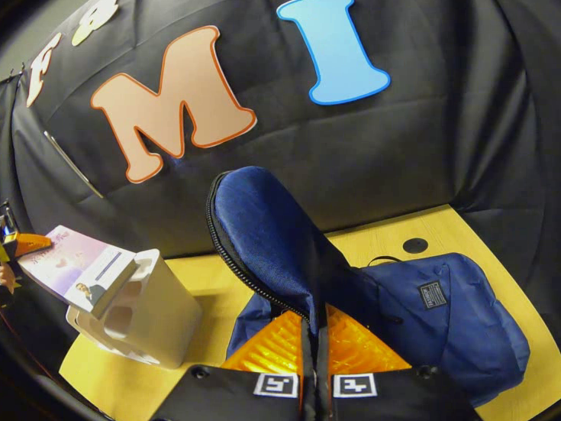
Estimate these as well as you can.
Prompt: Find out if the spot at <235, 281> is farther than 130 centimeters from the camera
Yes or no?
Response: No.

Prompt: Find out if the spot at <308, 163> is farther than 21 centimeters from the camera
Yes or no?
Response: Yes.

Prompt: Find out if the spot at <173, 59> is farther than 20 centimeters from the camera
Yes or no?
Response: Yes.

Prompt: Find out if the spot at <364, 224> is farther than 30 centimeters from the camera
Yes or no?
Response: Yes.

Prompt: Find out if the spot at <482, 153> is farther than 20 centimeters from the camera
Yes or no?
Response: Yes.

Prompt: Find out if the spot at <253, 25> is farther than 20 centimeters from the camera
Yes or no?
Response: Yes.

